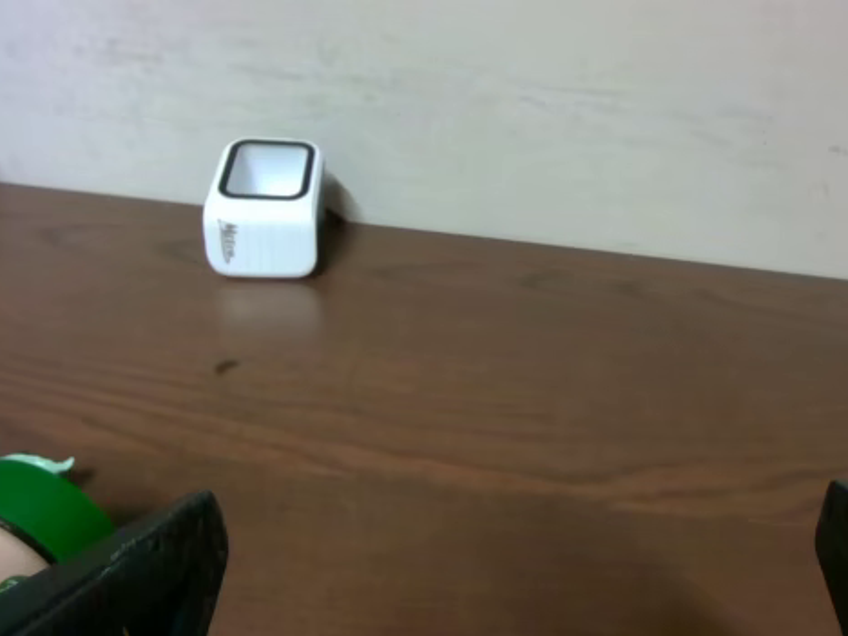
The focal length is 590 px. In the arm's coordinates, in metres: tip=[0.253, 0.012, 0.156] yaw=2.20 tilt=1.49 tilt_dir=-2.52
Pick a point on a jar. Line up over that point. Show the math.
Jar: at (19, 519)
Where the gripper would land: below the image
Error right in the image ~ -0.167 m
Error up in the image ~ 0.080 m
Image right, in the arm's axes = (cos(yaw), sin(yaw)) = (cos(2.20), sin(2.20)) = (-0.589, 0.808)
Image up, in the arm's axes = (-sin(yaw), cos(yaw)) = (-0.808, -0.589)
Move = error right * image right + error up * image up = -0.167 * (-0.589, 0.808) + 0.080 * (-0.808, -0.589) = (0.034, -0.182) m
Target = tip + move = (0.253, 0.012) + (0.034, -0.182) = (0.287, -0.170) m
Distance to move = sqrt(0.034**2 + (-0.182)**2) = 0.185 m
Lined up before moving (within 0.02 m)? 0.185 >= 0.02, so no
